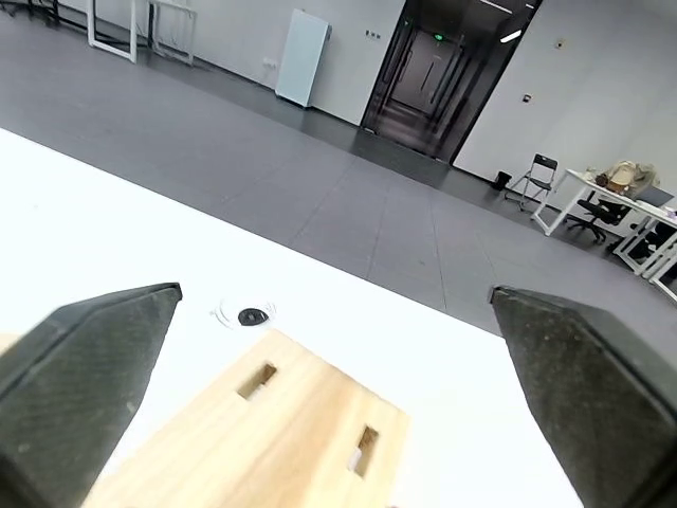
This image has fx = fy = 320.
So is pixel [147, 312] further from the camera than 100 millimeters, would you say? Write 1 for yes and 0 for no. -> 0
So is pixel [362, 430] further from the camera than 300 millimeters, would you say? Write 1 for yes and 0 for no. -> 0
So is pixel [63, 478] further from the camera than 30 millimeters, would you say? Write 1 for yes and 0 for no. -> 1
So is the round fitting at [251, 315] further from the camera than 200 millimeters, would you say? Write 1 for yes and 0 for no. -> 1
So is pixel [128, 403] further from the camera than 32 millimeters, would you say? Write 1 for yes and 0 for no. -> 1
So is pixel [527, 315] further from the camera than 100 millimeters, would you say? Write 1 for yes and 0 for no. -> 0
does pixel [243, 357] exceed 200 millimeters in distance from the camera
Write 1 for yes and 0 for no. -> 1
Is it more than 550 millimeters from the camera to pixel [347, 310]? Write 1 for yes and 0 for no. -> 0
